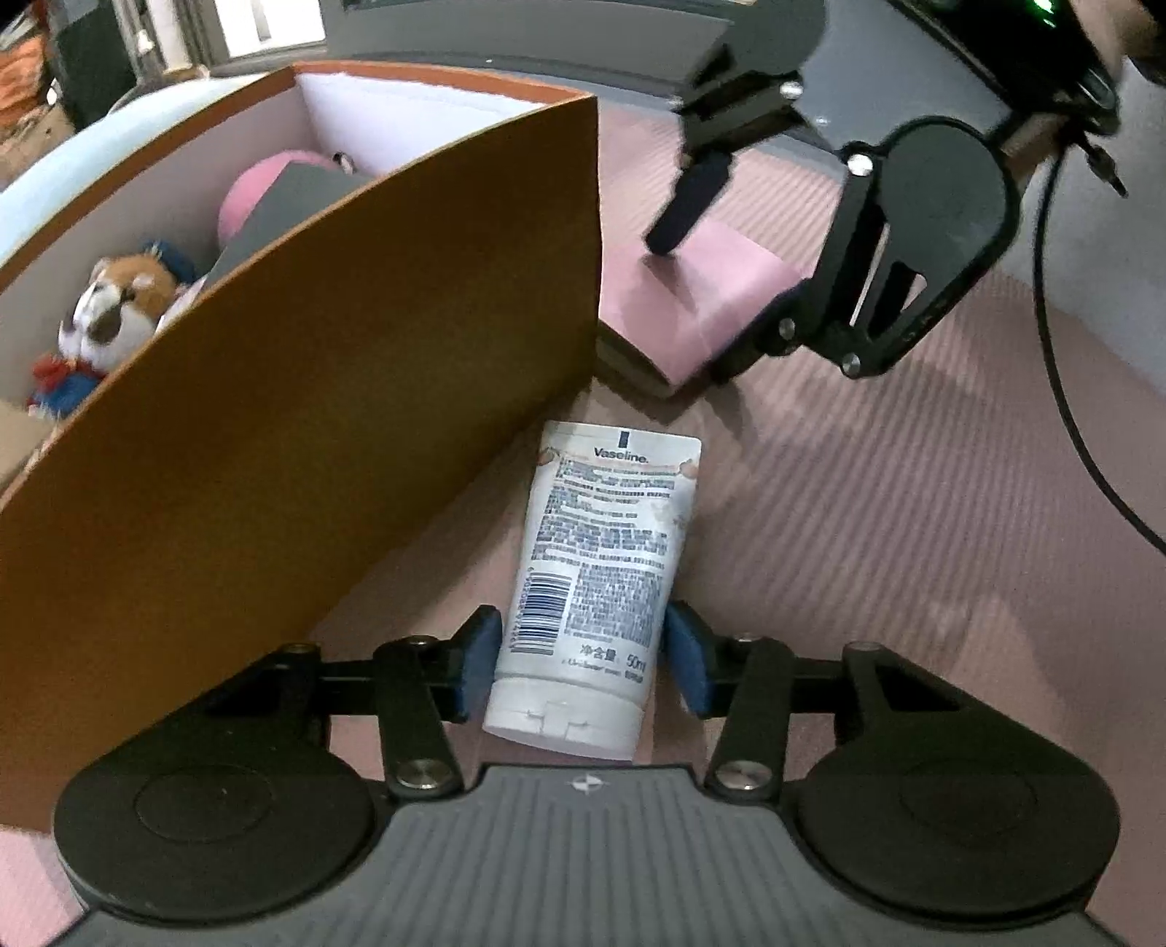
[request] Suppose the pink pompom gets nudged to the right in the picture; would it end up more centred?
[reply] yes
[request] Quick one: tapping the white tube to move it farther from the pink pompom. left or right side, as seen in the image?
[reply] left
